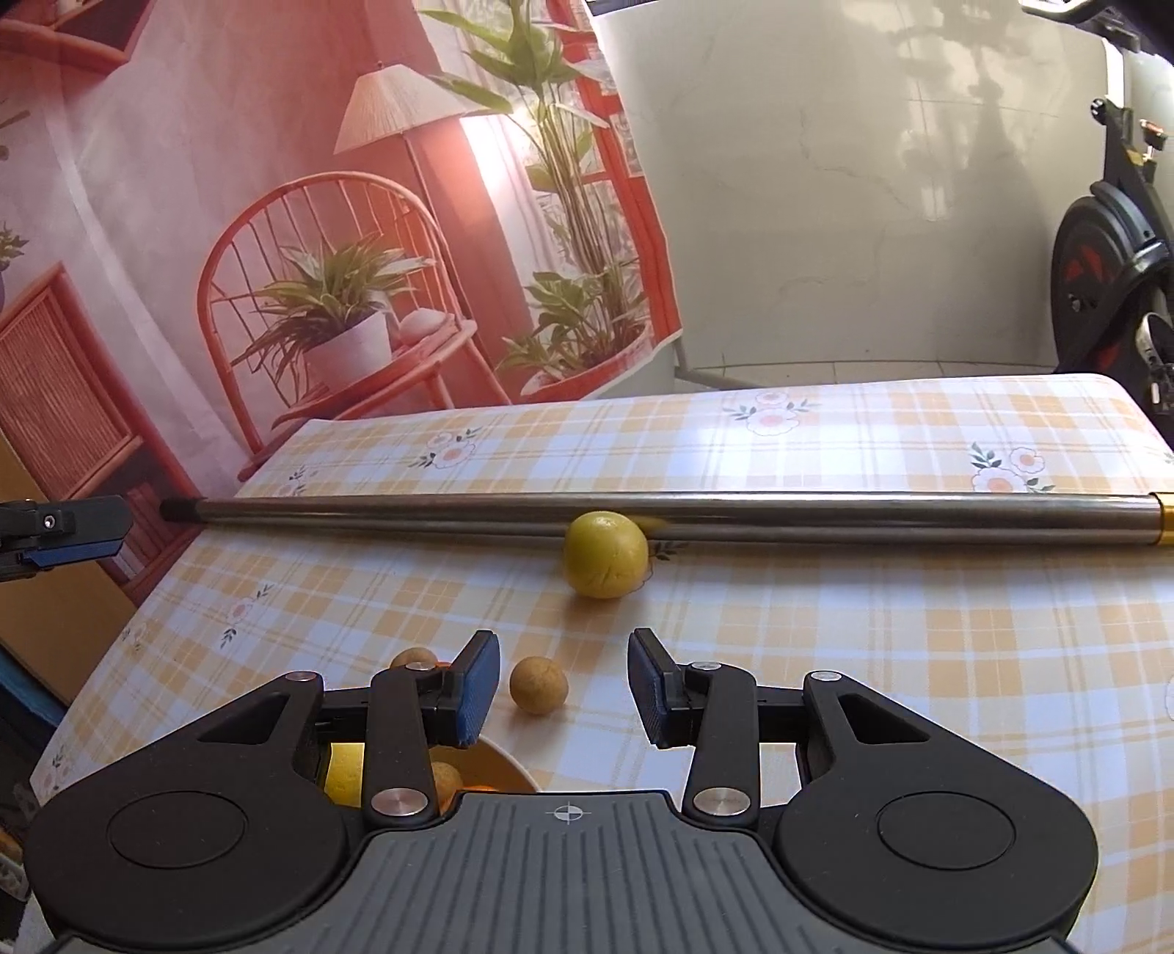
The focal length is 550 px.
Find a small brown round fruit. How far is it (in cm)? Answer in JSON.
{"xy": [540, 687], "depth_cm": 24.1}
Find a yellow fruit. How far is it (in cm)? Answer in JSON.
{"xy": [605, 548], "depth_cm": 27.2}
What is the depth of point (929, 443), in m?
0.30
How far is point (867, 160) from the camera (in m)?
0.88
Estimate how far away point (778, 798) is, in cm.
18.3
